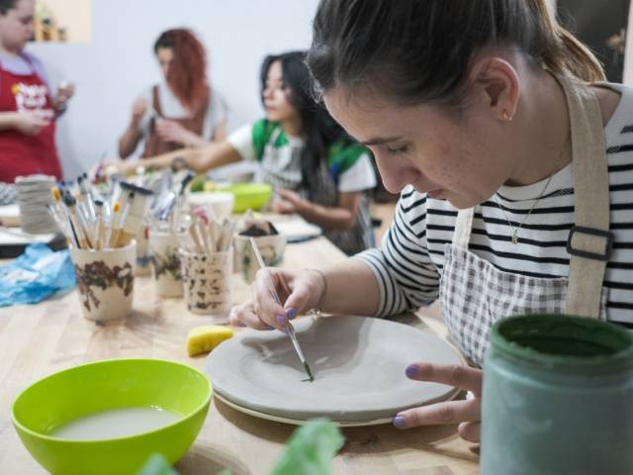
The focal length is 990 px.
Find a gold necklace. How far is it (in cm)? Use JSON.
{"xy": [527, 215], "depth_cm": 116.5}
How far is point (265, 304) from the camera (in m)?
1.221
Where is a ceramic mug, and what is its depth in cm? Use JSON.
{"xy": [105, 281], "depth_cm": 134.8}
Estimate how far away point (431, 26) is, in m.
1.024
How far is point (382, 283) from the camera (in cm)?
132.6
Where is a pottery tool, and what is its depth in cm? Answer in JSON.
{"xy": [280, 303], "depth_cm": 124.2}
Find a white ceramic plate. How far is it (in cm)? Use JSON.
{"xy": [335, 368], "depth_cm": 116.1}
